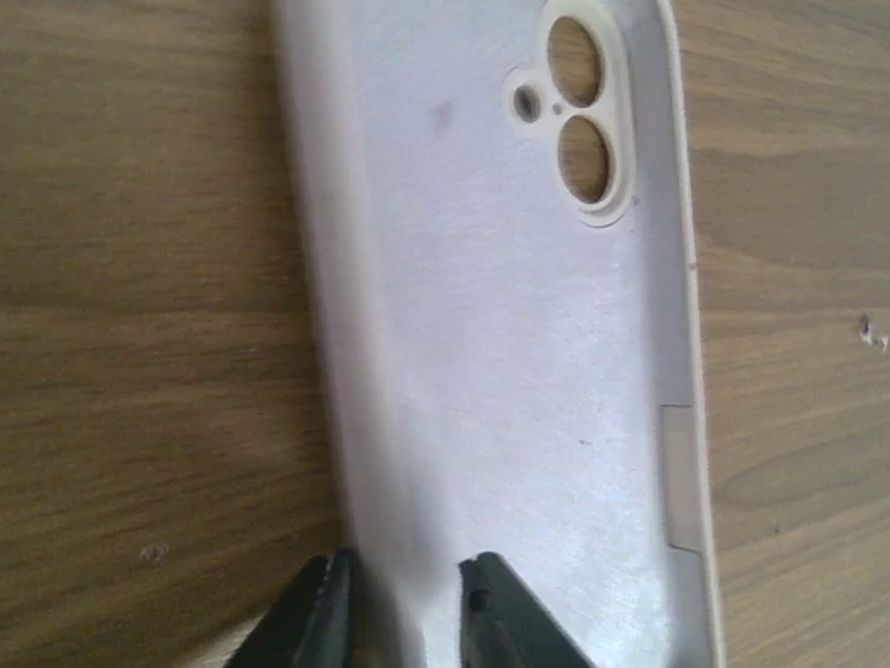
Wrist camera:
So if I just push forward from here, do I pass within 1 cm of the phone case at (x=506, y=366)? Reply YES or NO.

NO

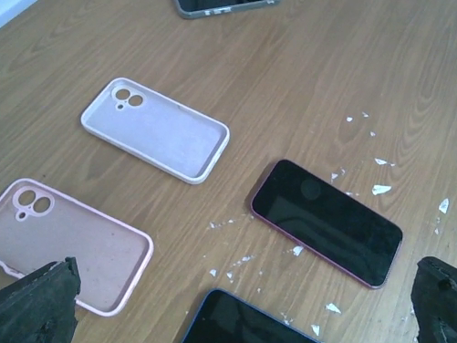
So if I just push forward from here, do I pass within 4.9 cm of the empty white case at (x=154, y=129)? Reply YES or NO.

NO

